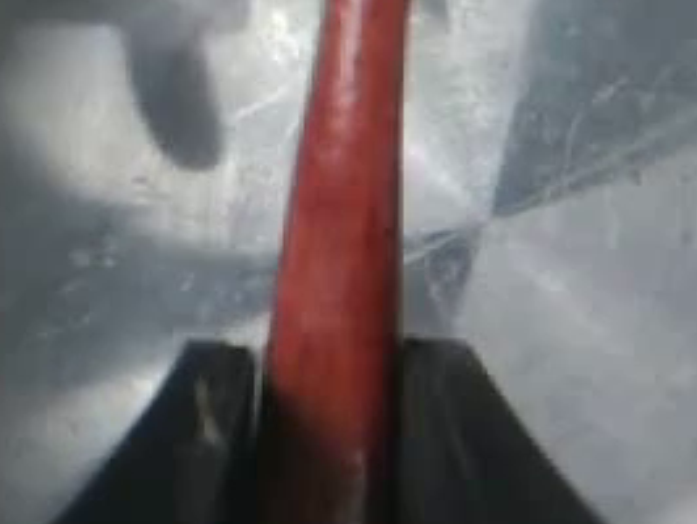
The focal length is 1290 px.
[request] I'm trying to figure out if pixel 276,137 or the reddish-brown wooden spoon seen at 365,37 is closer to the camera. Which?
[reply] the reddish-brown wooden spoon seen at 365,37
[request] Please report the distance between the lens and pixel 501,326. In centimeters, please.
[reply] 23.0 centimeters
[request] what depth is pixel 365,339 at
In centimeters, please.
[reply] 10.6 centimeters
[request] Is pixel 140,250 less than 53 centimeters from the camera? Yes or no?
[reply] yes
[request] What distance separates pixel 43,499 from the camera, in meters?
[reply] 0.222 meters
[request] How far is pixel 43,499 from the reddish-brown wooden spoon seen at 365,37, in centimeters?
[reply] 14.0 centimeters
